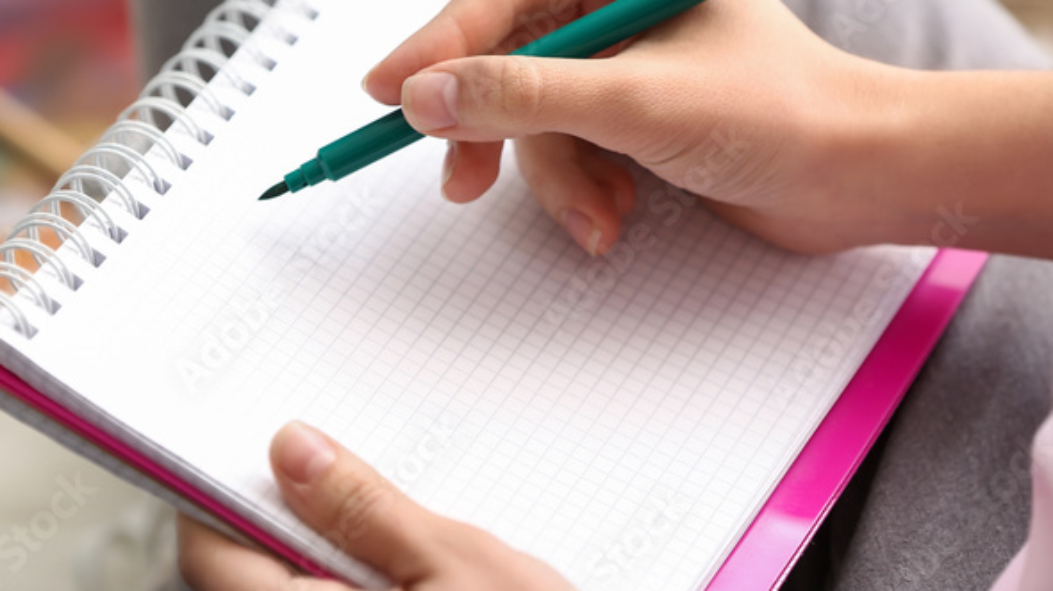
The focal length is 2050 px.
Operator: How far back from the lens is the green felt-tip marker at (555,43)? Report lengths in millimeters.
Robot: Around 456mm.
